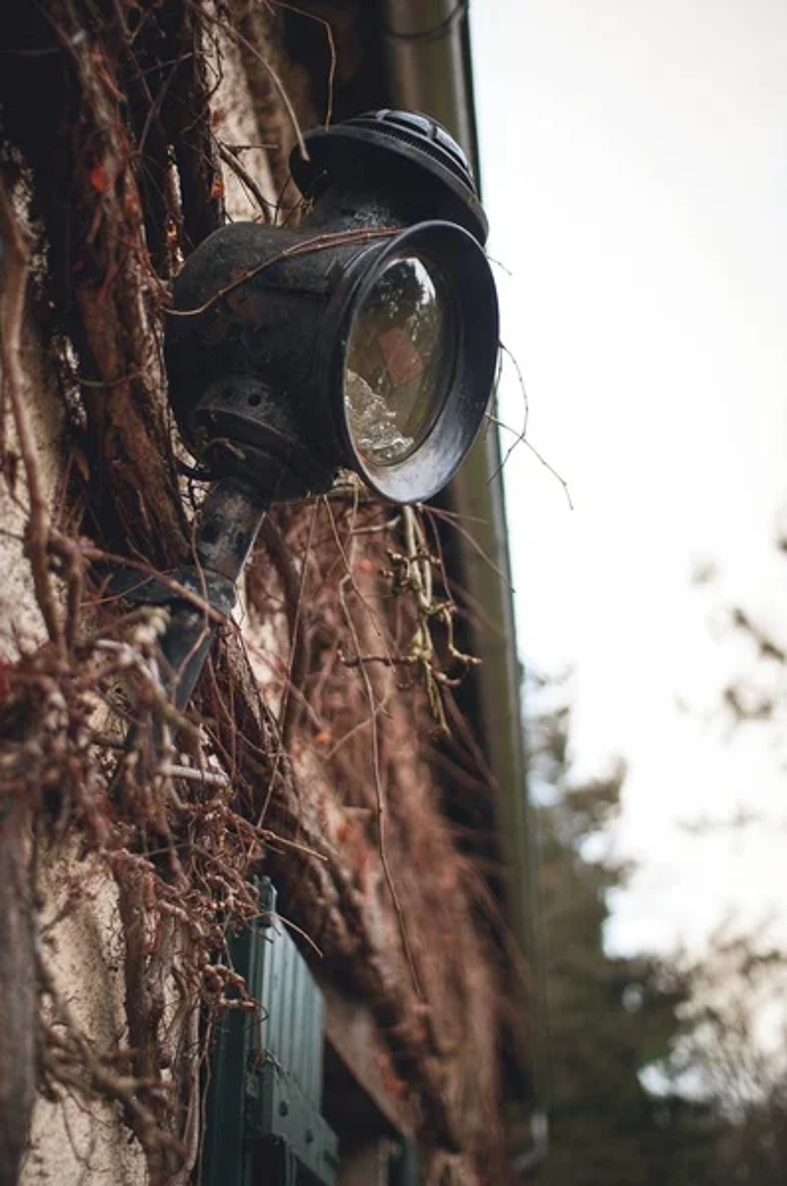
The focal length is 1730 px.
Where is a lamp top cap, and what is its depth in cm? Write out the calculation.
Location: (394, 143)
Endpoints: (307, 133), (473, 178)
Size in the image = √((473 − 307)² + (178 − 133)²) = 172 px
True size ≈ 10.7 cm
Distance from the camera = focal length × true size / size in the image = 1730 × 10.7 / 172 = 107.6 cm
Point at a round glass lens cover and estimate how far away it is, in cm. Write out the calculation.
Location: (398, 362)
Endpoints: (382, 463), (416, 255)
Size in the image = √((416 − 382)² + (463 − 255)²) = 211 px
True size ≈ 12.9 cm
Distance from the camera = focal length × true size / size in the image = 1730 × 12.9 / 211 = 105.8 cm
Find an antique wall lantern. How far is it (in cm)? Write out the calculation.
Location: (333, 342)
Endpoints: (173, 692), (439, 129)
Size in the image = √((439 − 173)² + (692 − 129)²) = 623 px
True size ≈ 37.4 cm
Distance from the camera = focal length × true size / size in the image = 1730 × 37.4 / 623 = 103.9 cm
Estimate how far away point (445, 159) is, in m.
1.085
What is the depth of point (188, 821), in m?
1.101
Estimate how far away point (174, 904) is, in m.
1.067
